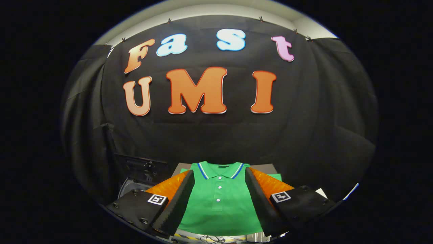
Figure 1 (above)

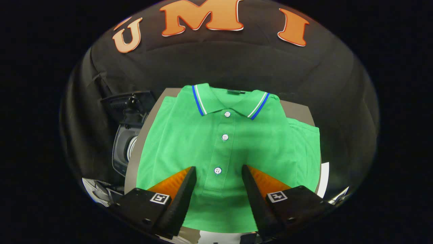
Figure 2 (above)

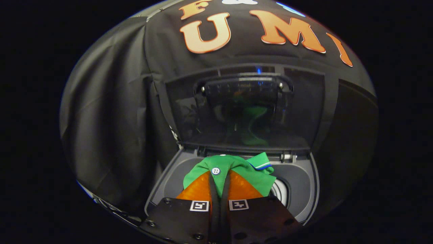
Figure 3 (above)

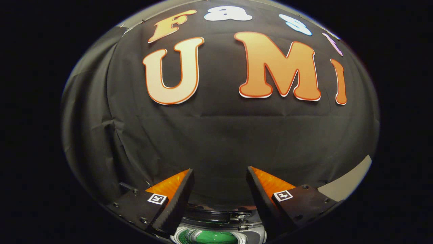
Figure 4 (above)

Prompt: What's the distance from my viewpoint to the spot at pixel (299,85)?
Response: about 326 millimetres

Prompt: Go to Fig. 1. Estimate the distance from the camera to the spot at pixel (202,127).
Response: about 716 millimetres

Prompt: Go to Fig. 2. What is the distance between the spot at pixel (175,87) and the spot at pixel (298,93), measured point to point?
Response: about 859 millimetres

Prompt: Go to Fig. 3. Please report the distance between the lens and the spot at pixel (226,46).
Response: about 414 millimetres

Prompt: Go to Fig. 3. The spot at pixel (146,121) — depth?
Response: about 536 millimetres

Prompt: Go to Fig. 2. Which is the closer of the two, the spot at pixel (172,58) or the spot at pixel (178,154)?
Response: the spot at pixel (178,154)

